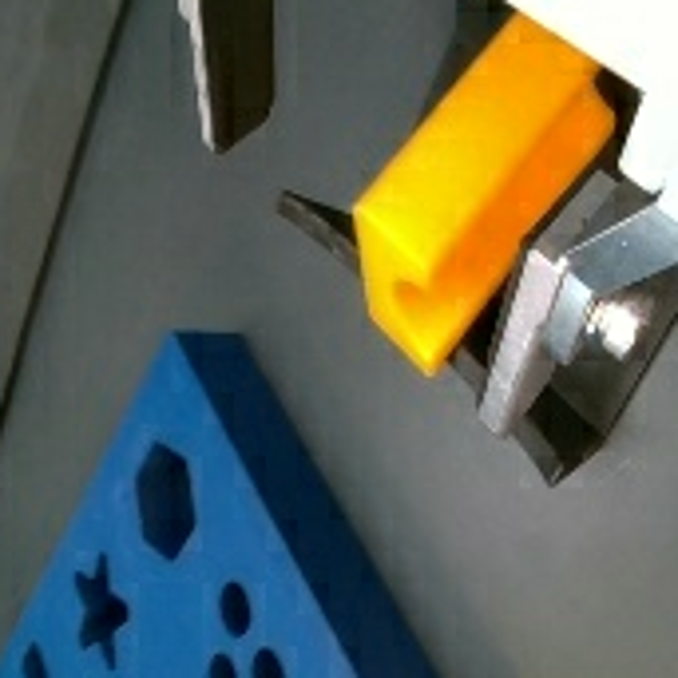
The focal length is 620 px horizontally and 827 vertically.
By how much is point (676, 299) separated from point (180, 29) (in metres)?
0.281

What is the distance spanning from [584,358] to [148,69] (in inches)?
11.03

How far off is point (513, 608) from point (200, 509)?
0.140 meters

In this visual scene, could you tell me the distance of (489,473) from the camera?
10.32 inches

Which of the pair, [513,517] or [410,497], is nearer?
[513,517]

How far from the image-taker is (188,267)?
356 mm

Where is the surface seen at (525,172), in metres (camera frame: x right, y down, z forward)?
(0.063, -0.042, 0.213)

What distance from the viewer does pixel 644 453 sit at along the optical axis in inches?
9.11

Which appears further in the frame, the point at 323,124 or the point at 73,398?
the point at 73,398

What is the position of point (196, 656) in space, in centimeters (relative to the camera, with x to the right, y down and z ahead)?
(-6.6, 11.1, 28.2)

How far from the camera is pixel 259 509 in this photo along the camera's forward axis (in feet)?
0.862

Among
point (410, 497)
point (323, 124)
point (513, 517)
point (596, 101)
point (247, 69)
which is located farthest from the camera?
point (323, 124)

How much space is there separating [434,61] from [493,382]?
0.180m

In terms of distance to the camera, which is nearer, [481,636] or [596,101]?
[596,101]

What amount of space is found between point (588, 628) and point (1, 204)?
1.270 feet

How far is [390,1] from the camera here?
11.39 inches

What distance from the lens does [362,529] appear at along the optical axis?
0.963 ft

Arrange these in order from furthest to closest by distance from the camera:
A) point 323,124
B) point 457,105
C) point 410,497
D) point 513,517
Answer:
point 323,124
point 410,497
point 513,517
point 457,105

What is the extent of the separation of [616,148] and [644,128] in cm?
15.1

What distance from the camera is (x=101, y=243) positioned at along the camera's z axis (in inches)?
15.63

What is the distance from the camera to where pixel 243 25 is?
15.5 centimetres

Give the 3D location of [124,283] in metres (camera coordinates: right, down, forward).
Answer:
(-0.134, -0.026, 0.384)

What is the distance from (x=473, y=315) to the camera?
20.6 cm
